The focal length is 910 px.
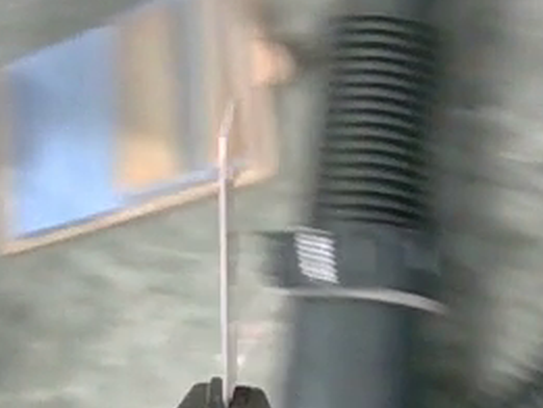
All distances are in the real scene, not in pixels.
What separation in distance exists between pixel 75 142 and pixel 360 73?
183 mm

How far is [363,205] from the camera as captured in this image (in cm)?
31.3

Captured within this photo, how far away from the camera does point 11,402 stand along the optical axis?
43.8 cm

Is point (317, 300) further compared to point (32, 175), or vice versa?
point (32, 175)

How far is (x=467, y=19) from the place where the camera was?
1.200 ft

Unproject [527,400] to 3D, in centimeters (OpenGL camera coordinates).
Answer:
(7.9, -6.1, -27.7)

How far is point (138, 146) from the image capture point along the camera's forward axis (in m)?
0.43

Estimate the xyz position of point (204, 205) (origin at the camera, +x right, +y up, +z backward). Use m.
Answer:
(-0.030, -0.001, -0.407)

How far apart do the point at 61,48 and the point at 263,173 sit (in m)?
0.15

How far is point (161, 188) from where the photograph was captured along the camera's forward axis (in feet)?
1.39

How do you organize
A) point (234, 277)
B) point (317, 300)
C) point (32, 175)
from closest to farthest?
point (317, 300) → point (234, 277) → point (32, 175)

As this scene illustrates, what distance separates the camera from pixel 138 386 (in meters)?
0.40

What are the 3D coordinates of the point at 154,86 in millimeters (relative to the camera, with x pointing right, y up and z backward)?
(-56, 55, -439)

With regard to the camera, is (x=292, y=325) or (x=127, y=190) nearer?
(x=292, y=325)

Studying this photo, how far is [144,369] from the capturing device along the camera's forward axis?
1.321 ft

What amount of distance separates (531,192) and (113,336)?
19.8 cm

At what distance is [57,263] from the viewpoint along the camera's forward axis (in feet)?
1.46

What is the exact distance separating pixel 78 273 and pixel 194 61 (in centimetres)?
11.5

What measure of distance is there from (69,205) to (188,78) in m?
0.09

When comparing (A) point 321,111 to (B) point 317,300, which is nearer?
(B) point 317,300

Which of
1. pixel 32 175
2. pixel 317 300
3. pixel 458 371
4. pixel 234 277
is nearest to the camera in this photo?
pixel 317 300

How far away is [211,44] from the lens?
42.7 centimetres

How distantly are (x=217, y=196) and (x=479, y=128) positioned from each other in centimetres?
12.0
